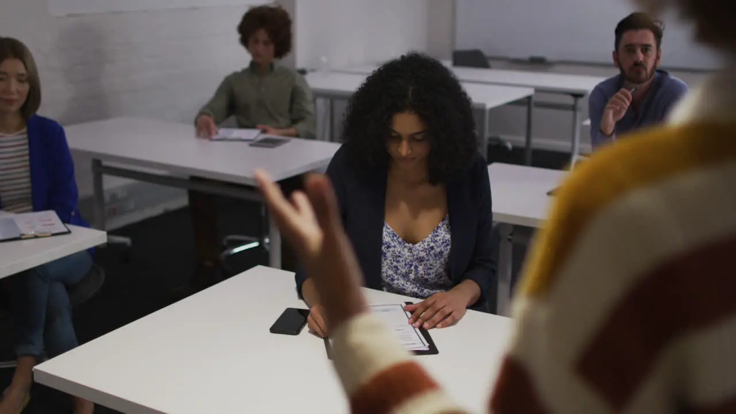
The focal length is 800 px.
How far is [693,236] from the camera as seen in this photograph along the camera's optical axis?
0.41 metres

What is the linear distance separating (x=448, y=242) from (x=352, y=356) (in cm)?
150

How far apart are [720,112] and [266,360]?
1.25m

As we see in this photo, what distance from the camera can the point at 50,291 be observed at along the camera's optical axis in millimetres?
2480

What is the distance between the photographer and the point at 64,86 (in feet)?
13.9

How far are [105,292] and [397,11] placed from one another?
13.3 feet

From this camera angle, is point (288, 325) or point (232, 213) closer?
point (288, 325)

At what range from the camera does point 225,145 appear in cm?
358

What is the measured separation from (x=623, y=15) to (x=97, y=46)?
4.13 metres

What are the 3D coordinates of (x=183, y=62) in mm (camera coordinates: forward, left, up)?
(4926, 1135, 884)

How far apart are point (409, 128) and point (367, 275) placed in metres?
0.40

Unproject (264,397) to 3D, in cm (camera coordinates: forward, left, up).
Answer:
(142, 18, -34)

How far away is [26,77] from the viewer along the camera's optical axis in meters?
2.78

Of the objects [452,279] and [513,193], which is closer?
[452,279]

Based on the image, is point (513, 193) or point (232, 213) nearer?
point (513, 193)

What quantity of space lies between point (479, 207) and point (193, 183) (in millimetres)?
1775

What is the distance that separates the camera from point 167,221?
4.89 m

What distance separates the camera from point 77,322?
3.37 meters

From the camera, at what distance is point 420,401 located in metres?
0.57

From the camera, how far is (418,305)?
1793 millimetres

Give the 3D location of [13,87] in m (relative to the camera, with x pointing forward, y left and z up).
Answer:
(2.74, 1.21, 0.41)

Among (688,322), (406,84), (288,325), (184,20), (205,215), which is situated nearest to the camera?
(688,322)

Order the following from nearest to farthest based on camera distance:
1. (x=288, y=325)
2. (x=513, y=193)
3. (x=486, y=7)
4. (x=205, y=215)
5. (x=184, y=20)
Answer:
1. (x=288, y=325)
2. (x=513, y=193)
3. (x=205, y=215)
4. (x=184, y=20)
5. (x=486, y=7)
